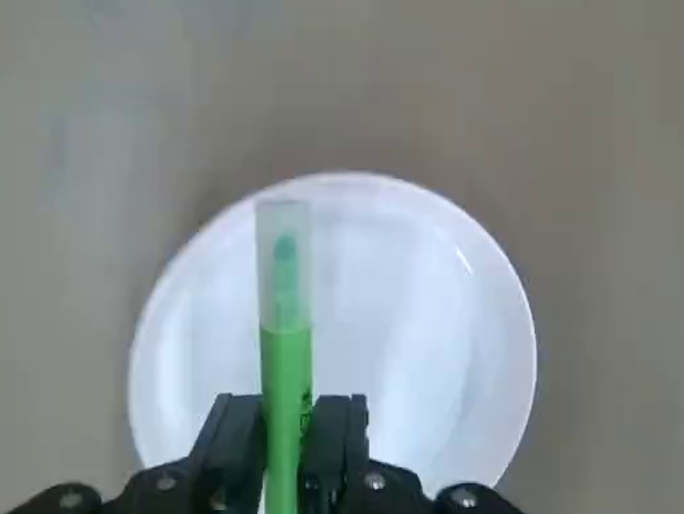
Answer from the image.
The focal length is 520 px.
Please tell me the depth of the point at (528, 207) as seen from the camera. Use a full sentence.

From where the picture was taken, the point at (528, 207) is about 25.6cm away.

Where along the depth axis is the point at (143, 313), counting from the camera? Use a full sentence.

The point at (143, 313) lies at roughly 20.9cm from the camera.

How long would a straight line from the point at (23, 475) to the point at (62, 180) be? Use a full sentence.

Measured in 3D, the distance from the point at (23, 475) to the point at (62, 180) is 13.1cm.

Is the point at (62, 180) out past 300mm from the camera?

No

